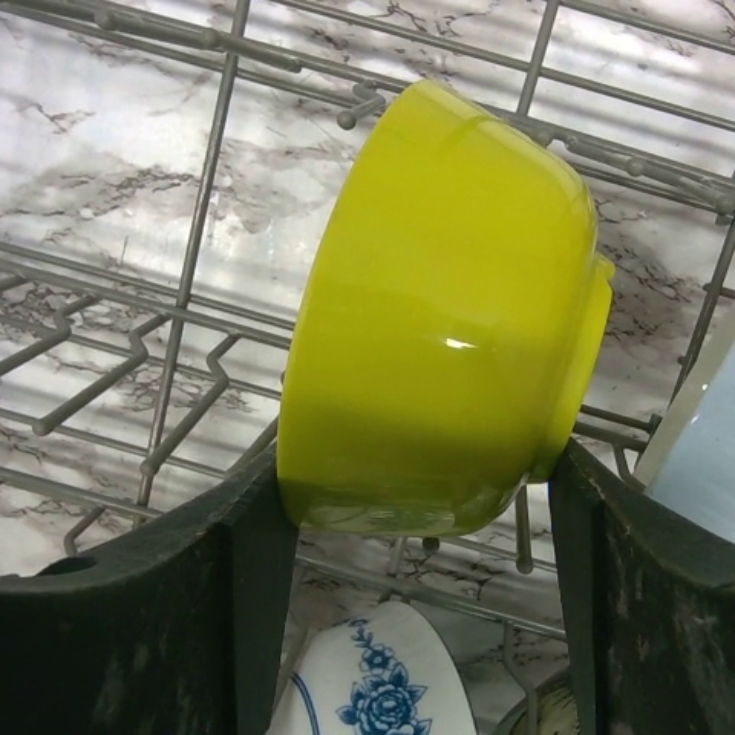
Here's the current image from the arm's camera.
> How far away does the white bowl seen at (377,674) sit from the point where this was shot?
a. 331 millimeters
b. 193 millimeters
b.
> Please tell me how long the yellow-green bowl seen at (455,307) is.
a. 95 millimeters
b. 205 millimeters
a.
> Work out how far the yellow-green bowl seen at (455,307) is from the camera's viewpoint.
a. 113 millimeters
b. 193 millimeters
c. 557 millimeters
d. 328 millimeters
a.
